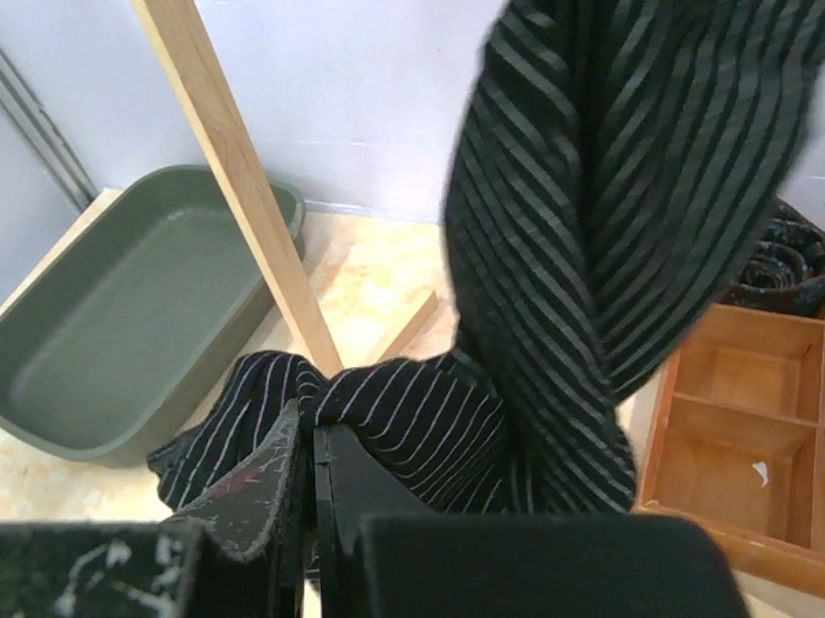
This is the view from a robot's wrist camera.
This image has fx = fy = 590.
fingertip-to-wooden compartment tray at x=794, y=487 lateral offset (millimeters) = right 303
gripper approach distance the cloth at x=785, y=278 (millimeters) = 228
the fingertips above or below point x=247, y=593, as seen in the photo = above
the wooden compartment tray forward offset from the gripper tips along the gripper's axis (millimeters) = 86
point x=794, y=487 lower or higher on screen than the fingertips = lower
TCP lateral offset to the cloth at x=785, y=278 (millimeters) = right 341
